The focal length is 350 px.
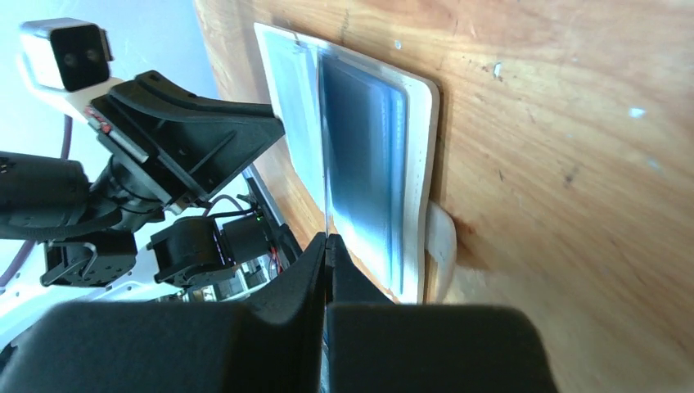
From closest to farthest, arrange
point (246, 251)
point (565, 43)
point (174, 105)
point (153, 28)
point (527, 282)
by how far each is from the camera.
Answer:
1. point (565, 43)
2. point (527, 282)
3. point (174, 105)
4. point (246, 251)
5. point (153, 28)

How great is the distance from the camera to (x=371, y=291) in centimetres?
8.4

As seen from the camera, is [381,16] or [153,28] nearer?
[381,16]

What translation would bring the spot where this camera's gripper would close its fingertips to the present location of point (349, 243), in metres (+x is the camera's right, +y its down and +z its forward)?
(0.009, 0.008, 0.050)

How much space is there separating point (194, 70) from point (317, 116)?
542mm

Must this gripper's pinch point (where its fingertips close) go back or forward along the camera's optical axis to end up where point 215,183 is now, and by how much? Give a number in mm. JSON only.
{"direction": "forward", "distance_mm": 121}

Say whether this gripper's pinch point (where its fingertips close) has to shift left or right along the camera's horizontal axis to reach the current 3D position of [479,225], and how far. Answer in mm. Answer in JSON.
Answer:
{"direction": "right", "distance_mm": 46}

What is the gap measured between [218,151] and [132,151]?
0.059 m

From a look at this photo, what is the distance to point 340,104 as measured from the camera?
0.149 m

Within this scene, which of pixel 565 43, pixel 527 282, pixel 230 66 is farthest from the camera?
pixel 230 66

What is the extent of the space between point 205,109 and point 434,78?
0.671ft

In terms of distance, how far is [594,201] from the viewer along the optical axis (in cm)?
6.9

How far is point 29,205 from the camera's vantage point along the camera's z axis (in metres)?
0.255

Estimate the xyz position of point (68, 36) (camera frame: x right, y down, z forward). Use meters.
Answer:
(-0.189, -0.109, 0.240)

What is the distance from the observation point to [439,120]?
104 mm

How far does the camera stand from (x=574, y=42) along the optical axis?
0.206ft

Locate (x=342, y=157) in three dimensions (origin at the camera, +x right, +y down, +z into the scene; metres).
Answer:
(-0.001, -0.017, 0.166)

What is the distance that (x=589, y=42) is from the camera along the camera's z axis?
60mm

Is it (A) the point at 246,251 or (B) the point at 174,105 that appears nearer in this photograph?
(B) the point at 174,105

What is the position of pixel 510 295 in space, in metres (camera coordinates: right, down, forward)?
(0.048, 0.029, 0.101)

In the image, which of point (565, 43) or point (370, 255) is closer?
point (565, 43)

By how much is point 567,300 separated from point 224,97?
57.5 cm

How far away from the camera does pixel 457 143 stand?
0.100 meters

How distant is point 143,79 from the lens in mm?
262

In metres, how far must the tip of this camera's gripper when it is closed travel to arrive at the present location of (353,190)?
0.031

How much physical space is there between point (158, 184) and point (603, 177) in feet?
0.881

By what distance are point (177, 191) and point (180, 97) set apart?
71mm
